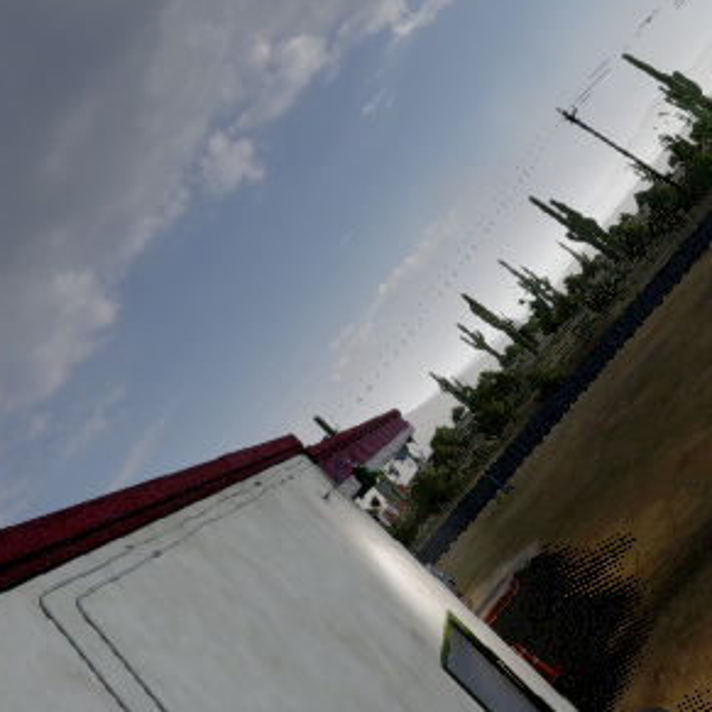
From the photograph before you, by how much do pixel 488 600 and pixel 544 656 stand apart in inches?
230

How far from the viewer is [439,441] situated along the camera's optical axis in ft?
217

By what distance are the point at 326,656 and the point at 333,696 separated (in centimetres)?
41

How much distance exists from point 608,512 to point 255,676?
14966 millimetres

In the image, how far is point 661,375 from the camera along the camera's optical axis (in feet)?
76.7

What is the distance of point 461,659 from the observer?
834cm

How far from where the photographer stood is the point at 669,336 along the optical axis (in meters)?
25.4

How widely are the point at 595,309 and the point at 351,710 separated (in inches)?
1696

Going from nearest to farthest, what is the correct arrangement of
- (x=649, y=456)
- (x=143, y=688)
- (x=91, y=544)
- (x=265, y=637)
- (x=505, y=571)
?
(x=143, y=688)
(x=91, y=544)
(x=265, y=637)
(x=649, y=456)
(x=505, y=571)

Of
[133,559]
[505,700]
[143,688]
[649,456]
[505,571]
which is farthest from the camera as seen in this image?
[505,571]

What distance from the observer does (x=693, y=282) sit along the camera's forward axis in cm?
2812

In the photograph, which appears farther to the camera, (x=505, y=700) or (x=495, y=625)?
(x=495, y=625)

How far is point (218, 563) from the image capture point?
18.3 ft

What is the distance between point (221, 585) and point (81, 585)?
142 cm

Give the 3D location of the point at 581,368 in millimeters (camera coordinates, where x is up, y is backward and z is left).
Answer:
(-226, -36899, -9200)

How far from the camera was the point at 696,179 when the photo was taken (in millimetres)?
41299

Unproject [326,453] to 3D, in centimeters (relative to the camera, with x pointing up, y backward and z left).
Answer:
(-127, -1106, 52)

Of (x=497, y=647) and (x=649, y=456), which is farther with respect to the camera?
(x=649, y=456)

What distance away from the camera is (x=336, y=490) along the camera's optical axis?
9.98 m

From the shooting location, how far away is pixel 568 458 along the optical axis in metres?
25.4

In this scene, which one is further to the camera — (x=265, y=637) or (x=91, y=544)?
(x=265, y=637)

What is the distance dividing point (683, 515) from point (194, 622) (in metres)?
11.7

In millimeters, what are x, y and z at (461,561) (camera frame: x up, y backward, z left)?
(-6464, -27904, -3006)
